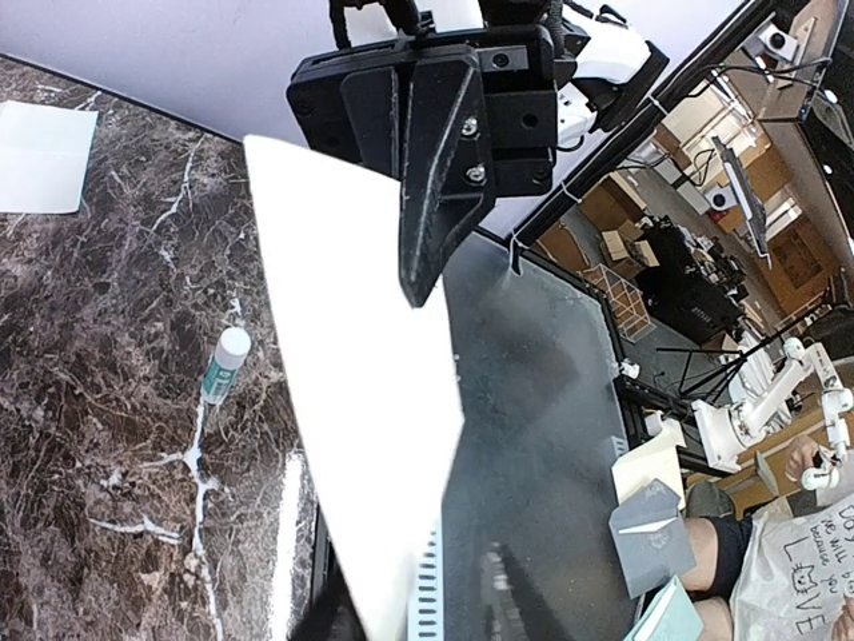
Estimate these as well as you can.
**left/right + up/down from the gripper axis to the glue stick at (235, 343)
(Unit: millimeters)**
left by 131 millimeters, down by 51 millimeters

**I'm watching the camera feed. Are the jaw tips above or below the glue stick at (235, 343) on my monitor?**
below

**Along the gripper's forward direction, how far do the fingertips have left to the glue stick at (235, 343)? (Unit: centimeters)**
approximately 21.0 centimeters

